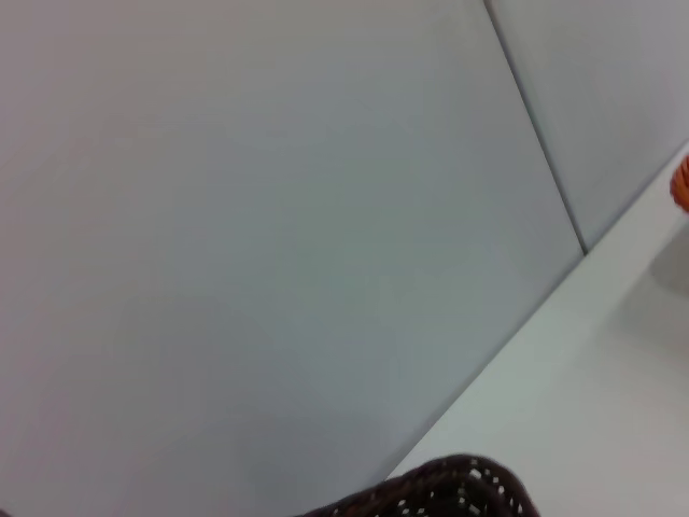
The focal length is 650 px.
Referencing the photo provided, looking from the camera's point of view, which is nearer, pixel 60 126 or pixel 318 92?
pixel 60 126

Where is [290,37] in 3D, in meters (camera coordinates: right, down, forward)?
(-0.025, -0.119, 0.349)

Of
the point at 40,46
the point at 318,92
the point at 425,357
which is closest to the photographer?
the point at 40,46

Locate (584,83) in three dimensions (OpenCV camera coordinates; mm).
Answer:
(181, -131, 487)

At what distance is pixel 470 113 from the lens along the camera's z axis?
433mm

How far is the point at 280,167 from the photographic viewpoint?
364mm

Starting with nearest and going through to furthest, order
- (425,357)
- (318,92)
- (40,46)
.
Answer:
(40,46) < (318,92) < (425,357)

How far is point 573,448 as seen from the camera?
1.362 feet

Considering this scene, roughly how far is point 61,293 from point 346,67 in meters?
0.194

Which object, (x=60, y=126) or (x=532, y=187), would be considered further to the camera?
(x=532, y=187)

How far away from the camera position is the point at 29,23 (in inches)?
11.03

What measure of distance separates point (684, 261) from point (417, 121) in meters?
0.229

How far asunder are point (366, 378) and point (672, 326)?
20.7cm

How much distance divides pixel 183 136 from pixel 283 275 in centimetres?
9.9

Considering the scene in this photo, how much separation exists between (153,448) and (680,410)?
0.310 m

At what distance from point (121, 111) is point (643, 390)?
350 millimetres

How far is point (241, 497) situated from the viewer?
15.95 inches

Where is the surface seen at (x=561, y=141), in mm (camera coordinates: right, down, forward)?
(166, -89, 489)

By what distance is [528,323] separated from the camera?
1.663ft

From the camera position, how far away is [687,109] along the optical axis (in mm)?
572

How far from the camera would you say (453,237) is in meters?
0.451

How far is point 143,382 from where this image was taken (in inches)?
13.71

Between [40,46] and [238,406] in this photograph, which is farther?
[238,406]
